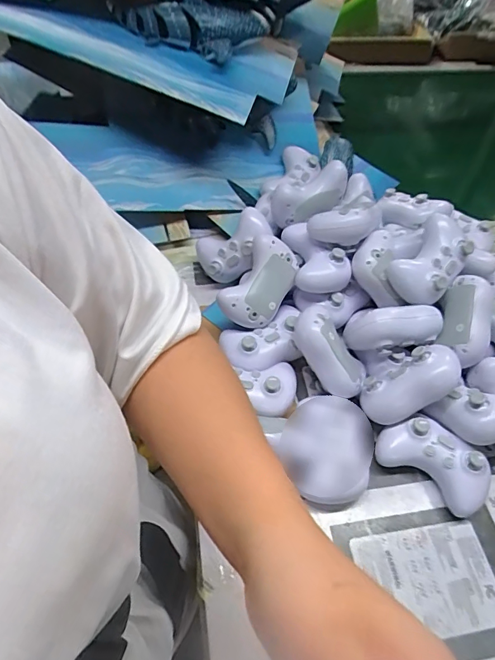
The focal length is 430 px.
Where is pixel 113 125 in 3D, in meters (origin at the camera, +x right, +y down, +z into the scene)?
(-0.194, -0.296, 0.627)

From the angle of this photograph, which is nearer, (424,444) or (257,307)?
(424,444)

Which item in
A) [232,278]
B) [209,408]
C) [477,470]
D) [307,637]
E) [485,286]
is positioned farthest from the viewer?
[232,278]

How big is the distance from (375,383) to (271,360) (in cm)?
12.3

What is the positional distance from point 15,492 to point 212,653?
31.8cm

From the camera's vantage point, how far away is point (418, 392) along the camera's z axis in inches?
17.55

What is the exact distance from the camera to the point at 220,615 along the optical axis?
1.249ft

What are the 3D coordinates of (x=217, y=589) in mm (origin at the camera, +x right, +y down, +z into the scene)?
(-27, 234, 390)

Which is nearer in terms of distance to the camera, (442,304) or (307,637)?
(307,637)

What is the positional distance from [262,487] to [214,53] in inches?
24.88

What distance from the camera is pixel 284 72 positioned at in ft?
2.256

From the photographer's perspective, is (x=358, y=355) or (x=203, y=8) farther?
(x=203, y=8)

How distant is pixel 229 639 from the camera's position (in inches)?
14.58

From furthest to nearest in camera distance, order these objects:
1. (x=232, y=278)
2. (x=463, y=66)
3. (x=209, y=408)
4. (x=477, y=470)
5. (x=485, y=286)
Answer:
(x=463, y=66) > (x=232, y=278) > (x=485, y=286) > (x=477, y=470) > (x=209, y=408)

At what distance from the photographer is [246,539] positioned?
7.40 inches

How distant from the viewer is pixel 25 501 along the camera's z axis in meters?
0.143

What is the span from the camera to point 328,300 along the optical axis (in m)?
0.535

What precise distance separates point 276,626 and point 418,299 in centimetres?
42.7

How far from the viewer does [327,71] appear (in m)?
1.073

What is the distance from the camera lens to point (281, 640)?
5.93 inches

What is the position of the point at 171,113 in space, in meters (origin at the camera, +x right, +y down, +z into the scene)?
(-0.110, -0.316, 0.628)

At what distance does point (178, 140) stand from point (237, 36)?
18.3 centimetres
